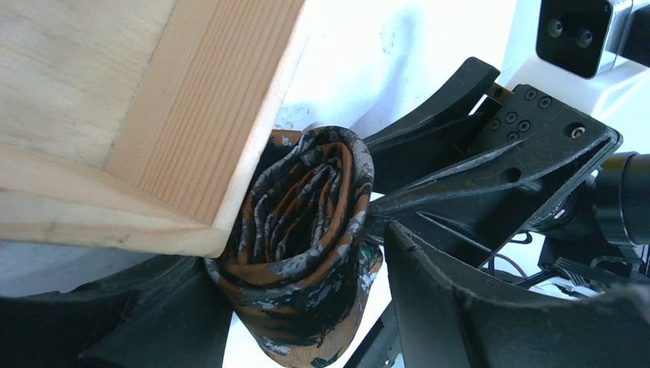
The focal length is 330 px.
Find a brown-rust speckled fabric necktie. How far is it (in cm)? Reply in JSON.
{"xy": [294, 270], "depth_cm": 9.5}
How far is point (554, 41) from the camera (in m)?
0.183
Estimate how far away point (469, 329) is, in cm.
5.9
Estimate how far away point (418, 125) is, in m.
0.193
